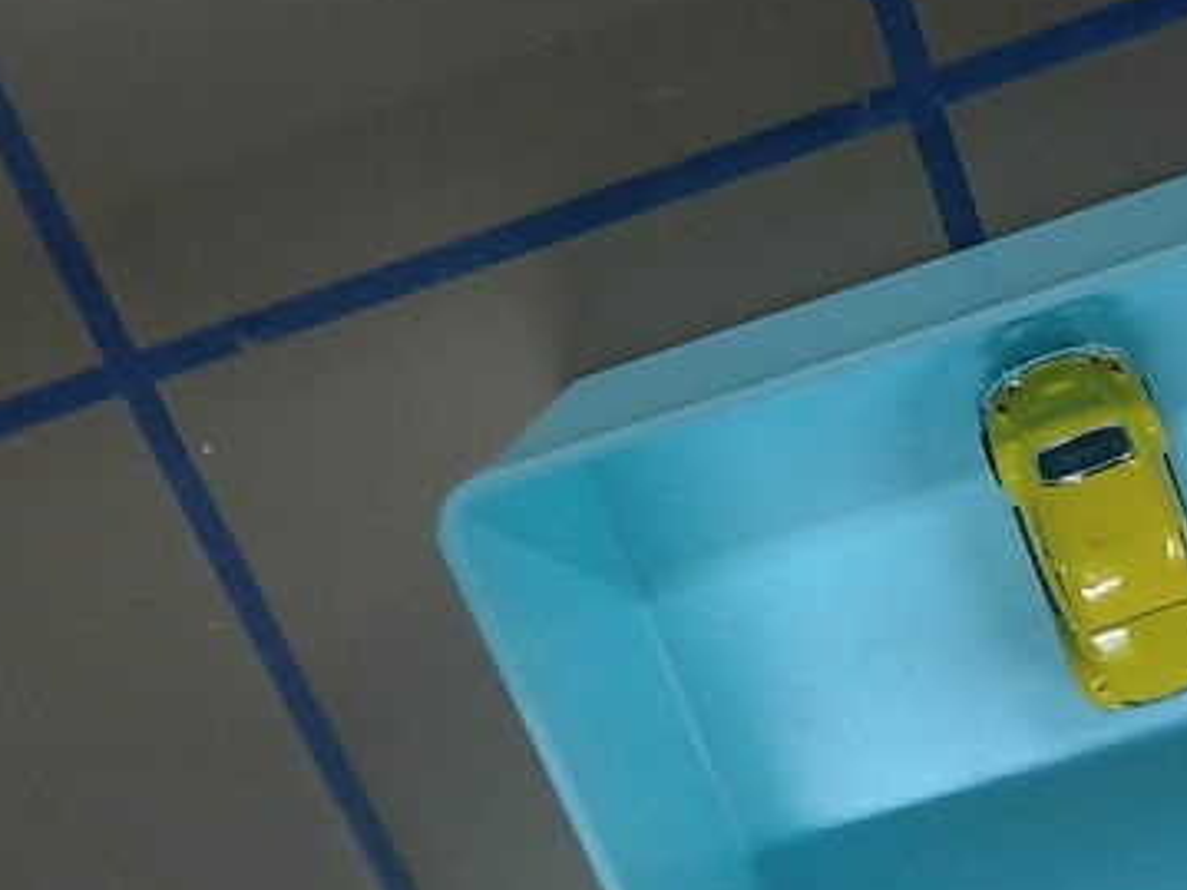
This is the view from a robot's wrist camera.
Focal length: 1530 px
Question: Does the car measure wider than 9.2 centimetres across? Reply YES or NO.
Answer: NO

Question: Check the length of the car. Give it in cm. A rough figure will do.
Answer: 10

